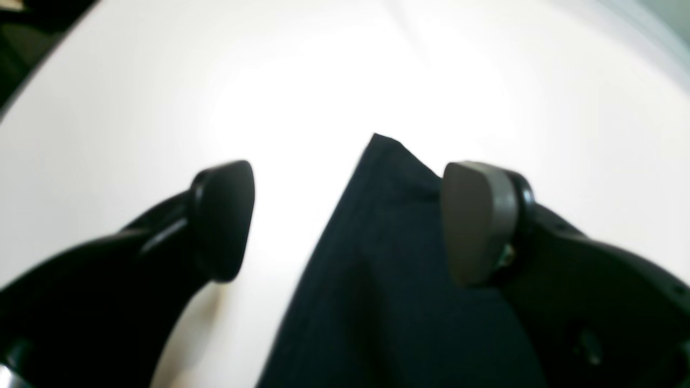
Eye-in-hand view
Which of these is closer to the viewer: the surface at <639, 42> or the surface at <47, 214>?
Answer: Between the surface at <639, 42> and the surface at <47, 214>, the one more in the foreground is the surface at <47, 214>.
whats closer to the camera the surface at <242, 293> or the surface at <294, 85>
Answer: Of the surface at <294, 85> and the surface at <242, 293>, the one nearer the lens is the surface at <242, 293>.
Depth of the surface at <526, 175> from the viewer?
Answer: The photo places the surface at <526, 175> at a depth of 24.8 centimetres.
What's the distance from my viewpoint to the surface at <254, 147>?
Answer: The surface at <254, 147> sits 22.4 centimetres from the camera.
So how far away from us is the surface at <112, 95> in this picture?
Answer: The photo places the surface at <112, 95> at a depth of 22.2 centimetres.
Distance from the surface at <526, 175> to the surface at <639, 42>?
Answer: The straight-line distance between the surface at <639, 42> and the surface at <526, 175> is 23.8 centimetres.
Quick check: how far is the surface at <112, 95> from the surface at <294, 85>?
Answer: The distance separating the surface at <112, 95> and the surface at <294, 85> is roughly 13.7 centimetres.
